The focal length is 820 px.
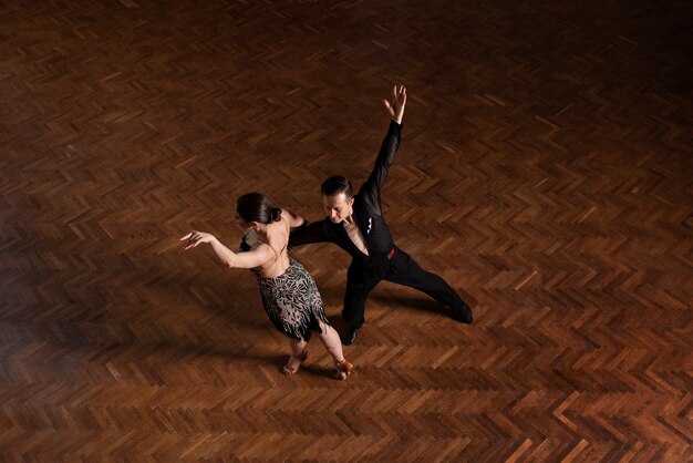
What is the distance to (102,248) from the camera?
532cm

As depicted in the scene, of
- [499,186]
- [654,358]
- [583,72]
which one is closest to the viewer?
[654,358]

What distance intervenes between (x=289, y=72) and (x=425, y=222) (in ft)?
7.14

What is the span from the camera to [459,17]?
750 cm

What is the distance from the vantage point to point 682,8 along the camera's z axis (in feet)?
24.5

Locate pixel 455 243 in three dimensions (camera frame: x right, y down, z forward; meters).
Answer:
(0.70, 0.08, 5.27)

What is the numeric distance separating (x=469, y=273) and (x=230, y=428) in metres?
1.75

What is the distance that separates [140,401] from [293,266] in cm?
119

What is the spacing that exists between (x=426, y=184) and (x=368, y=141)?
0.68 metres

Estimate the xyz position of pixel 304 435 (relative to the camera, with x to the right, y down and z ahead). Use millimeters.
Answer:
(-217, 1067, 4262)

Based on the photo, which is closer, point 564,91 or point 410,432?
point 410,432

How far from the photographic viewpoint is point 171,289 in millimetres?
5043

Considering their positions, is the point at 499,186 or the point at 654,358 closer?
the point at 654,358

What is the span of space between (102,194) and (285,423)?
7.78ft

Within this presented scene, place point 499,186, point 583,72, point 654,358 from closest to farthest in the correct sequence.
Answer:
point 654,358
point 499,186
point 583,72

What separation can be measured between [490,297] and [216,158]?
2.32 m

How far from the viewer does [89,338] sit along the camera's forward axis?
4.78m

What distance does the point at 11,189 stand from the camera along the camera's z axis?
5793 mm

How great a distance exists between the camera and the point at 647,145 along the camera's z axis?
594 cm

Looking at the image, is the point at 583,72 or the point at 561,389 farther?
the point at 583,72

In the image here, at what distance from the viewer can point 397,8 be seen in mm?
7621

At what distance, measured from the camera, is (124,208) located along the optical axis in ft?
18.5

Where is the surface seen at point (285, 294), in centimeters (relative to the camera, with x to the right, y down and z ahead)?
(-30, 31, 404)
